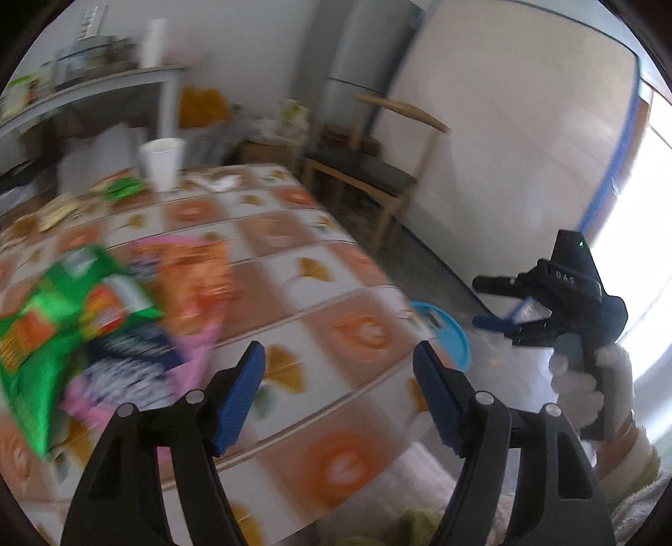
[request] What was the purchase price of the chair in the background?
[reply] The price of the chair cannot be determined from the photograph.
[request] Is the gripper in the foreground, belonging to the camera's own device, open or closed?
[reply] The gripper in the foreground is open, with a clear gap between its two fingers.
[request] Depth-wise, the table at <293, 251> or the wooden chair at <370, 167>: which comes first?
[reply] The table.
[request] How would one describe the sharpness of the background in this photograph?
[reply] Slightly soft and blurry.
